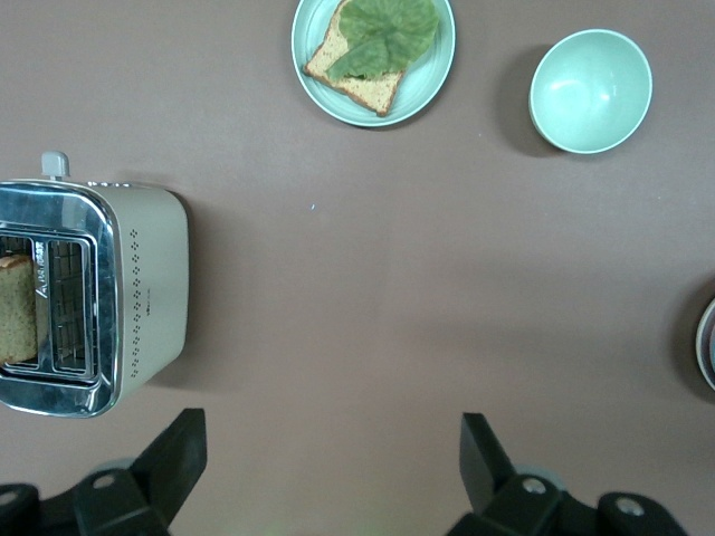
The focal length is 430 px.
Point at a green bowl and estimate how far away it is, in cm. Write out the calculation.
Position in the image: (592, 84)
Opposite edges: (590, 29), (590, 152)
Size in the image = 152 - 29 = 123 px
Real size ≈ 13.5 cm
Distance = focal length · real size / size in the image = 430 · 13.5 / 123 = 47.2 cm
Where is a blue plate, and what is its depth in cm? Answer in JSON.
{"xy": [426, 77], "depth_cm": 53.8}
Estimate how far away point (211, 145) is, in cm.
57.5
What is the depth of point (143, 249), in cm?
47.3
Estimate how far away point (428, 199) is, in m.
0.571
